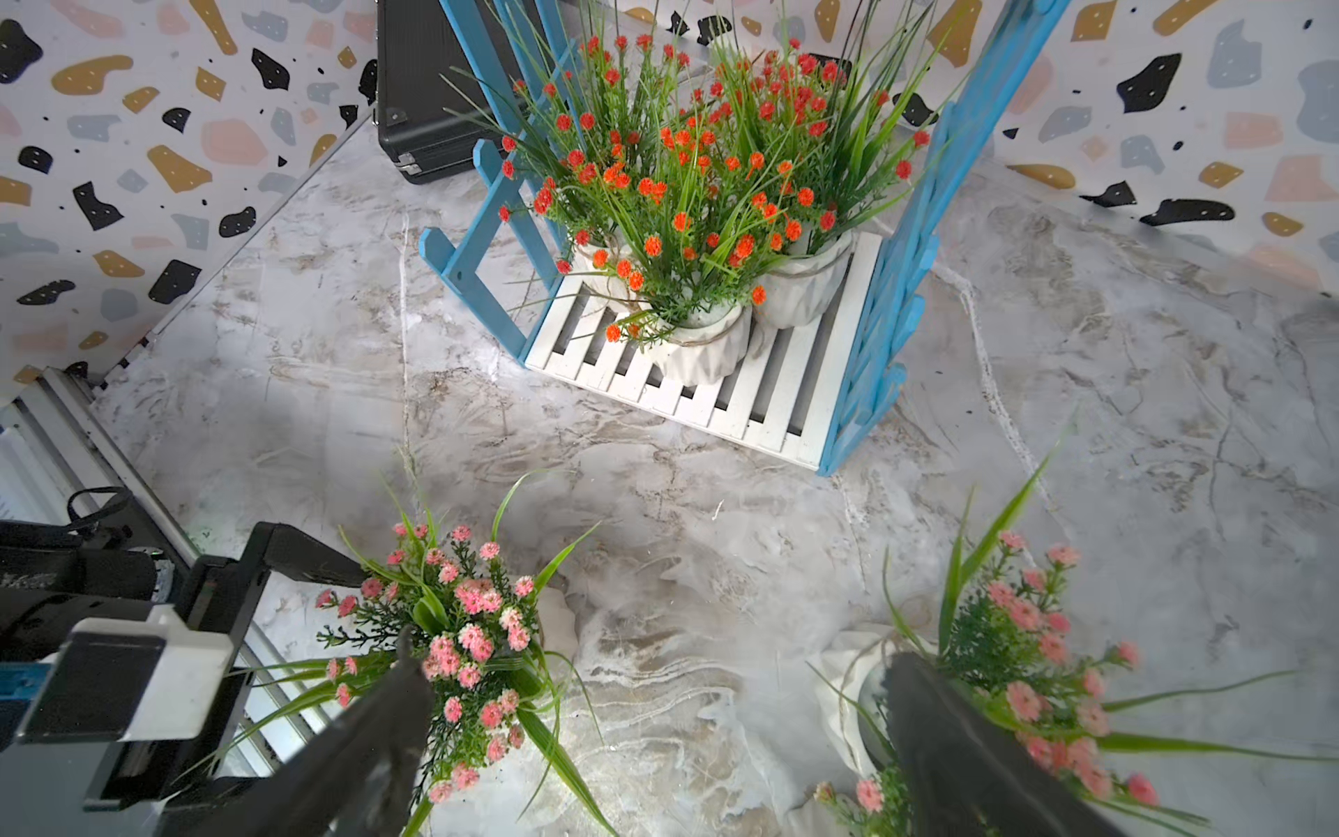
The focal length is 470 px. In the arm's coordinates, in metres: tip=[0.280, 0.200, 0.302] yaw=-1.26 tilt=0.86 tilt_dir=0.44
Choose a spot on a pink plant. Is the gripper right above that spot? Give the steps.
Pink plant: at (1025, 704)
Where the gripper would land: (713, 636)
Error right in the picture ≈ 0.111 m
Error up in the picture ≈ -0.013 m
Picture right, in the arm's axes = (cos(yaw), sin(yaw)) = (cos(-1.26), sin(-1.26)) = (0.306, -0.952)
Picture up, in the arm's axes = (-sin(yaw), cos(yaw)) = (0.952, 0.306)
Move = error right × picture right + error up × picture up = 0.111 × (0.306, -0.952) + (-0.013) × (0.952, 0.306) = (0.022, -0.110) m
Goal = tip + move = (0.280, 0.200) + (0.022, -0.110) = (0.302, 0.090) m
Distance to move = √(0.022² + (-0.110)²) = 0.112 m
Lined up (within 0.02 m)? 0.112 ≥ 0.02, so no
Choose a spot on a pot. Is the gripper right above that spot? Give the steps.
Pot: at (694, 356)
Where the gripper would land: (713, 636)
Error right in the picture ≈ -0.005 m
Error up in the picture ≈ 0.182 m
Picture right, in the arm's axes = (cos(yaw), sin(yaw)) = (cos(-1.26), sin(-1.26)) = (0.306, -0.952)
Picture up, in the arm's axes = (-sin(yaw), cos(yaw)) = (0.952, 0.306)
Move = error right × picture right + error up × picture up = -0.005 × (0.306, -0.952) + 0.182 × (0.952, 0.306) = (0.172, 0.060) m
Goal = tip + move = (0.280, 0.200) + (0.172, 0.060) = (0.452, 0.260) m
Distance to move = √(0.172² + 0.060²) = 0.182 m
Lined up (within 0.02 m)? 0.182 ≥ 0.02, so no
